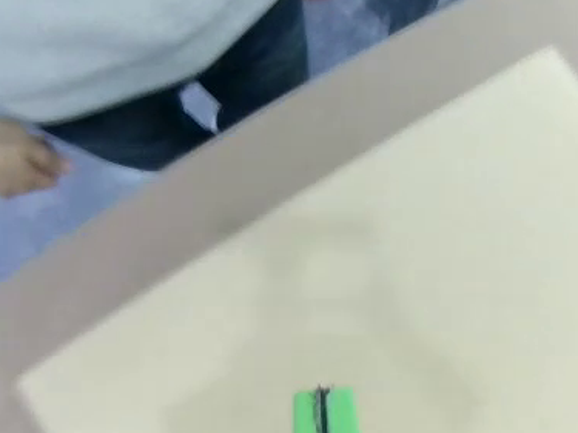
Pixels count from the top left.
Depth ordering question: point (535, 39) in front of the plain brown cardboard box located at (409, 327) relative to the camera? no
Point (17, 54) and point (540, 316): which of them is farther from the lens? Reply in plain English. Point (17, 54).
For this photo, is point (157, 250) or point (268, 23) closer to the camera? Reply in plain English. Point (157, 250) is nearer.
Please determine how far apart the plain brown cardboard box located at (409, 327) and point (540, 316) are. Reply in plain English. 0.068 m or so.
